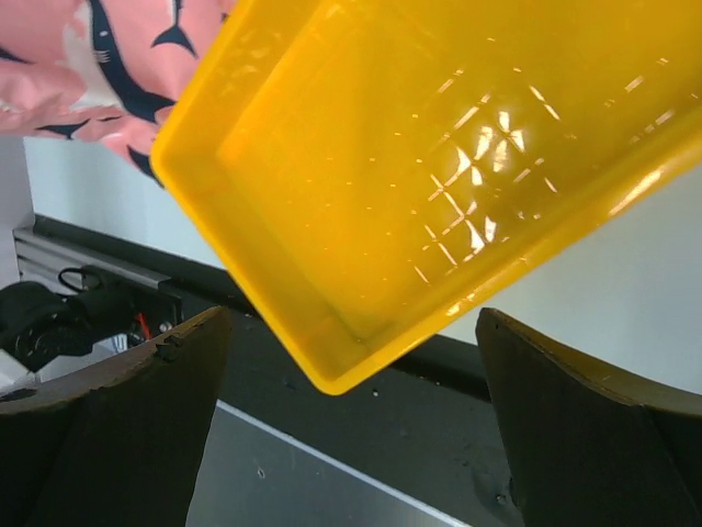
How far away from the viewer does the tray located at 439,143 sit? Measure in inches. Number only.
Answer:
11.9
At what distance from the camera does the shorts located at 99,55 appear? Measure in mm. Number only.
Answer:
376
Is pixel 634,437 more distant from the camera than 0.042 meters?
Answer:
yes
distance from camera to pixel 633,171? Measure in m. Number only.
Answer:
0.211
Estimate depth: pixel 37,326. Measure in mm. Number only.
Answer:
431
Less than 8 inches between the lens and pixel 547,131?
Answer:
no
